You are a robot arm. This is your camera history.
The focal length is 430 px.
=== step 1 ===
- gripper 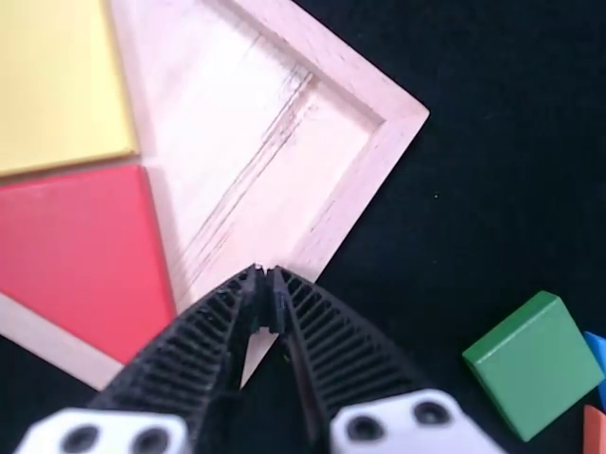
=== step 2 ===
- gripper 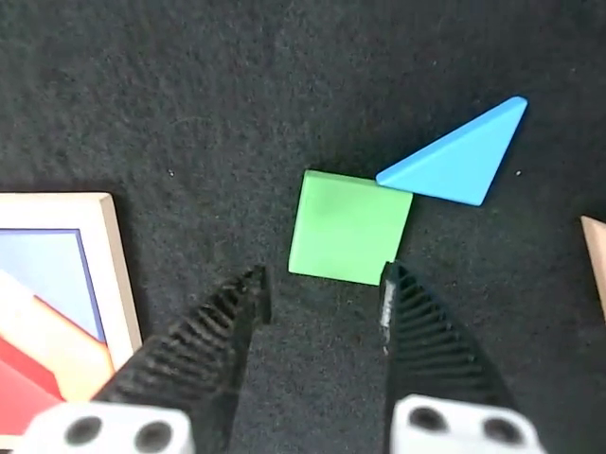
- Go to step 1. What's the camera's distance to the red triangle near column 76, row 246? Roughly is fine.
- ~12 cm
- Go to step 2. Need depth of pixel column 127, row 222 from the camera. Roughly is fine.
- ~16 cm
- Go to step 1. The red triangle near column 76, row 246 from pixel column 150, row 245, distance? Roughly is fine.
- ~2 cm
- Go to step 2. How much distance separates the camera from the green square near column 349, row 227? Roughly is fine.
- ~14 cm
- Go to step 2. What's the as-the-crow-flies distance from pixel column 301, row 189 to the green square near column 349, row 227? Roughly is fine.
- ~2 cm
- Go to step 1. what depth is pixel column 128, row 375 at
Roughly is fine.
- ~9 cm
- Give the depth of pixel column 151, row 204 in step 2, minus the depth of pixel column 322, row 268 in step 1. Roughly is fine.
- 2 cm
